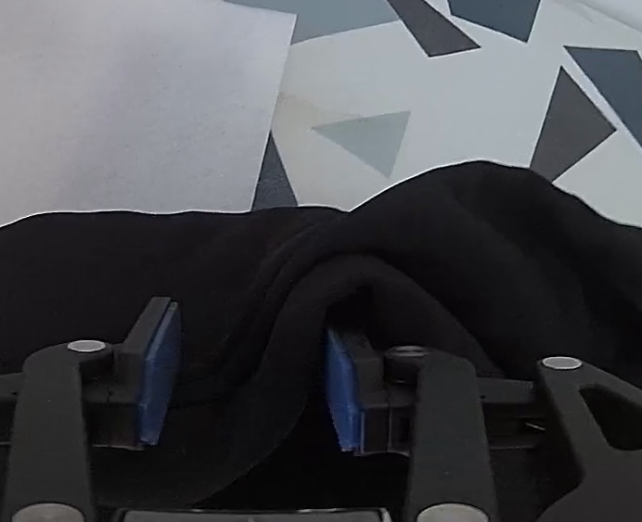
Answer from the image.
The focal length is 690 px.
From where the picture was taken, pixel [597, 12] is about 56.1 cm away.
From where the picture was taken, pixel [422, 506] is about 6.8 cm away.
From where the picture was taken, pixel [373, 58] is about 38.3 cm away.
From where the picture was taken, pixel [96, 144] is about 27.0 cm away.
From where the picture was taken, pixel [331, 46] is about 37.7 cm away.
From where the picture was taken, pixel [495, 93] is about 41.1 cm away.
